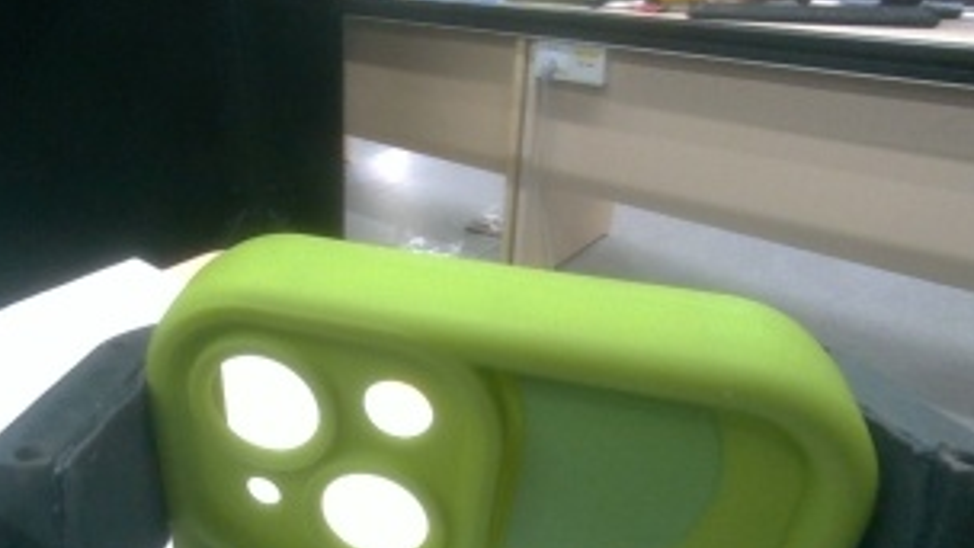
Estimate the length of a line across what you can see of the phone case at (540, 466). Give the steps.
Actual size: about 7.7 cm
Opposite edges: (165, 466), (873, 466)
Size in the image = 873 - 165 = 708 px
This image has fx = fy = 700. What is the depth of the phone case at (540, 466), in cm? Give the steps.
Depth = focal length * actual size / size in the image = 700 * 7.7 / 708 = 7.6 cm
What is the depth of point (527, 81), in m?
1.66
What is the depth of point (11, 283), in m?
1.25
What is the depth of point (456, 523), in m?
0.08
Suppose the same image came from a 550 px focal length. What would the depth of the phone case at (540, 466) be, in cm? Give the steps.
Depth = focal length * actual size / size in the image = 550 * 7.7 / 708 = 6.0 cm
